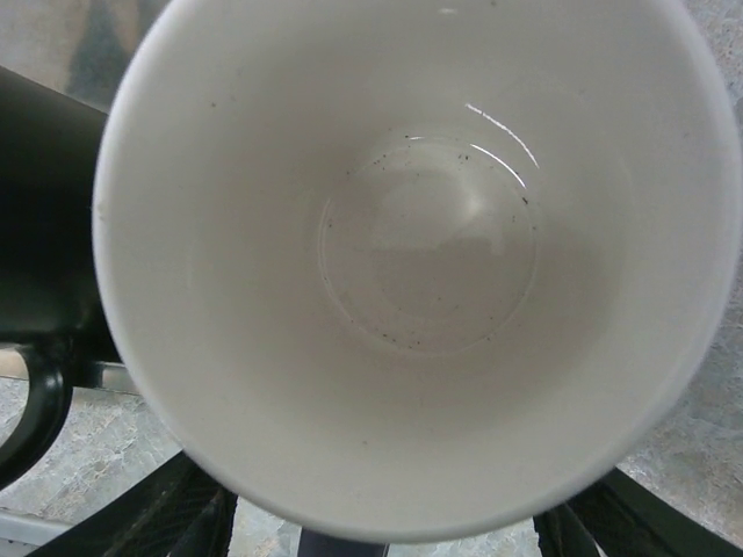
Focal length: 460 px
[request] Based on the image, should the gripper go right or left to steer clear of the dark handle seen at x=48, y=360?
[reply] right
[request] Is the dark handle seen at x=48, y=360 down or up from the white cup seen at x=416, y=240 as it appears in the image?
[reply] down
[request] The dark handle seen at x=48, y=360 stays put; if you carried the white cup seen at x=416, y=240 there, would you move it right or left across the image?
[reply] left
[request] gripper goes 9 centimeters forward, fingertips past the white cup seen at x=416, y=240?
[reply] yes
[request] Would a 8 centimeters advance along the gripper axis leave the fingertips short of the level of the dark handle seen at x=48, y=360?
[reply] no
